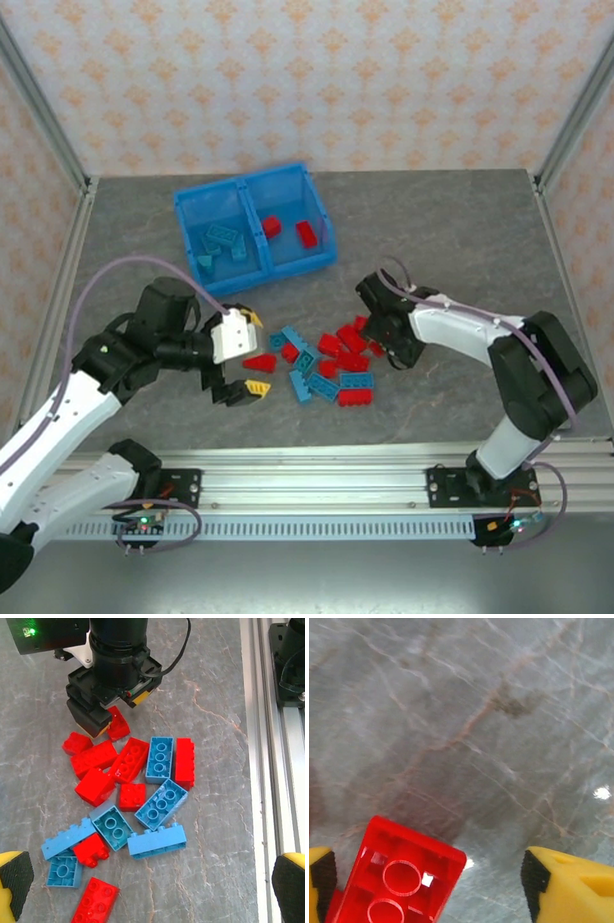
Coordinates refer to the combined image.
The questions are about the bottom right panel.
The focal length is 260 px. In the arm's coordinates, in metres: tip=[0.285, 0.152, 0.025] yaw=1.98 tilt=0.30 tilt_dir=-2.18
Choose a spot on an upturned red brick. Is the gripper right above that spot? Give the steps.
Upturned red brick: pixel (401, 876)
Spot straight below the gripper: (428, 858)
Error right in the image: about -0.007 m
Error up in the image: about -0.001 m
Image right, in the arm's axes = (cos(yaw), sin(yaw)) = (cos(1.98), sin(1.98)) = (-0.398, 0.917)
Image up, in the arm's axes = (-sin(yaw), cos(yaw)) = (-0.917, -0.398)
Move = error right * image right + error up * image up = -0.007 * (-0.398, 0.917) + (-0.001) * (-0.917, -0.398) = (0.004, -0.006) m
Goal = tip + move = (0.285, 0.152) + (0.004, -0.006) = (0.289, 0.146) m
Length of the move = sqrt(0.004^2 + (-0.006)^2) = 0.007 m
Lined up (within 0.02 m)? 0.007 < 0.02, so yes
